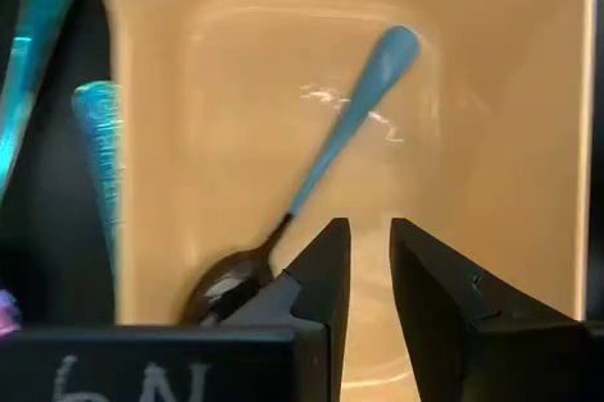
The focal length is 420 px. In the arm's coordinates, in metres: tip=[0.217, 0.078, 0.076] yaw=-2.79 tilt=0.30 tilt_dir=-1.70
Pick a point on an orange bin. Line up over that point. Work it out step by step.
Orange bin: at (534, 133)
Going straight down, the gripper lands at: (334, 189)
Error right in the image ~ 0.069 m
Error up in the image ~ 0.027 m
Image right, in the arm's axes = (cos(yaw), sin(yaw)) = (cos(-2.79), sin(-2.79)) = (-0.939, -0.344)
Image up, in the arm's axes = (-sin(yaw), cos(yaw)) = (0.344, -0.939)
Move = error right * image right + error up * image up = 0.069 * (-0.939, -0.344) + 0.027 * (0.344, -0.939) = (-0.056, -0.049) m
New position = tip + move = (0.217, 0.078) + (-0.056, -0.049) = (0.161, 0.029) m
Length of the move = sqrt((-0.056)**2 + (-0.049)**2) = 0.074 m
Lined up already (within 0.02 m)? 0.074 >= 0.02, so no
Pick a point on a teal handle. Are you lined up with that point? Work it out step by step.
Teal handle: at (330, 159)
Going straight down, the gripper lands at: (334, 189)
Error right in the image ~ -0.002 m
Error up in the image ~ 0.014 m
Image right, in the arm's axes = (cos(yaw), sin(yaw)) = (cos(-2.79), sin(-2.79)) = (-0.939, -0.344)
Image up, in the arm's axes = (-sin(yaw), cos(yaw)) = (0.344, -0.939)
Move = error right * image right + error up * image up = -0.002 * (-0.939, -0.344) + 0.014 * (0.344, -0.939) = (0.007, -0.012) m
New position = tip + move = (0.217, 0.078) + (0.007, -0.012) = (0.224, 0.066) m
Length of the move = sqrt(0.007**2 + (-0.012)**2) = 0.014 m
Lined up (within 0.02 m)? 0.014 < 0.02, so yes
